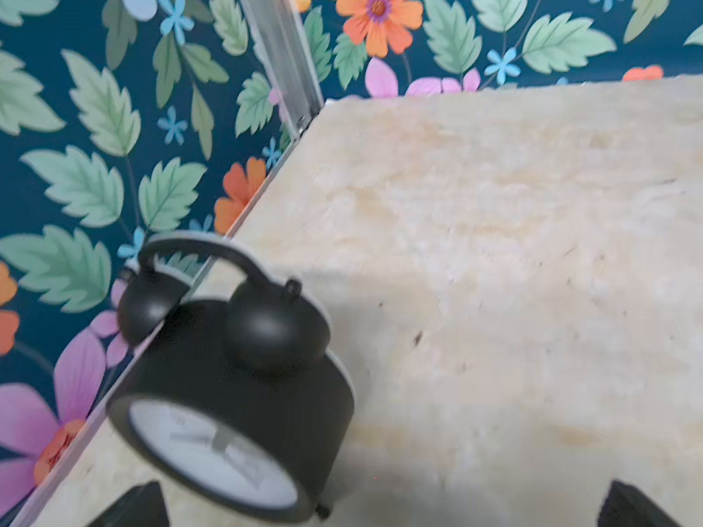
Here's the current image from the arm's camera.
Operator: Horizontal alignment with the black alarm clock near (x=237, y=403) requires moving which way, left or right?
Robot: Left
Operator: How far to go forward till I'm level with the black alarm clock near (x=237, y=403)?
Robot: 5.2 cm
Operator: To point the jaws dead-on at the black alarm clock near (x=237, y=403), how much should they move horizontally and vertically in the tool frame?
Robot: Left: 5.0 cm / down: 2.4 cm
